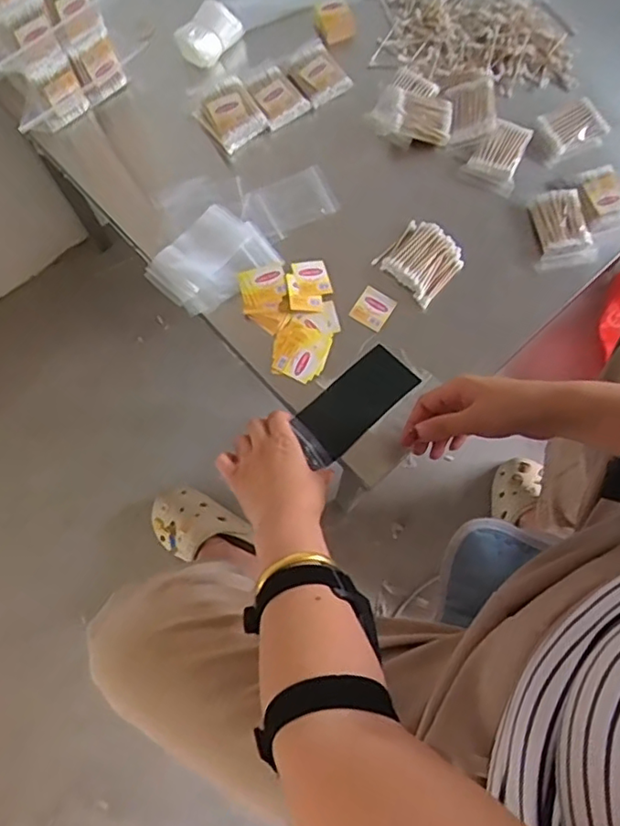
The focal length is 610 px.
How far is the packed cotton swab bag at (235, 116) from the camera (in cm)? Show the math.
Edges: (210, 90), (249, 141)
Real size ≈ 7.8 cm
Size in pixels = sqrt((249 - 210)^2 + (141 - 90)^2) = 64 px
Distance = focal length * real size / size in pixels = 610 * 7.8 / 64 = 74.3 cm
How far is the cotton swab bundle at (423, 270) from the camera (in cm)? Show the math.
Edges: (444, 232), (398, 284)
Real size ≈ 7.9 cm
Size in pixels = sqrt((444 - 398)^2 + (284 - 232)^2) = 69 px
Distance = focal length * real size / size in pixels = 610 * 7.9 / 69 = 69.8 cm
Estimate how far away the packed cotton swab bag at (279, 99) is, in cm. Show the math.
Edges: (265, 70), (294, 120)
Real size ≈ 7.1 cm
Size in pixels = sqrt((294 - 265)^2 + (120 - 70)^2) = 58 px
Distance = focal length * real size / size in pixels = 610 * 7.1 / 58 = 74.7 cm
